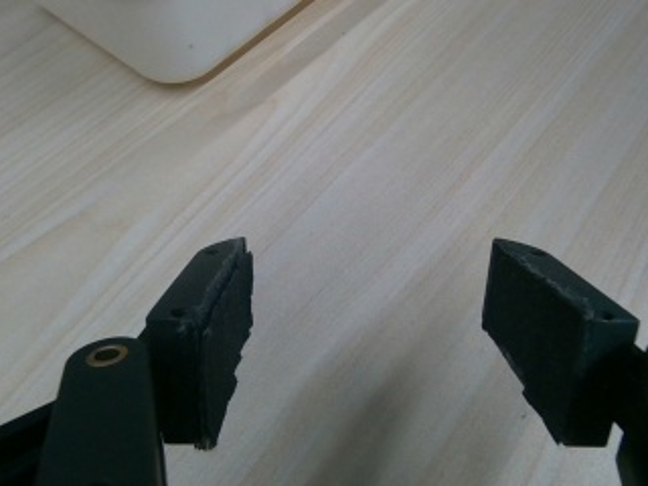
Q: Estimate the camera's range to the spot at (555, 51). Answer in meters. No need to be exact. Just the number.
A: 0.20
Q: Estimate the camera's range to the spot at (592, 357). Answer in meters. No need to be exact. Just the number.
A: 0.07
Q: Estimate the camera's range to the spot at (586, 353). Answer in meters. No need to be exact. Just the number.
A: 0.07
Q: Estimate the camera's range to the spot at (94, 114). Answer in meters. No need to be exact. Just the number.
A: 0.20
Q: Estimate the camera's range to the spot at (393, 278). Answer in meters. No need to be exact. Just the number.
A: 0.15
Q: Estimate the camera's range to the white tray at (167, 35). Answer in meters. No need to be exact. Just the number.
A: 0.17
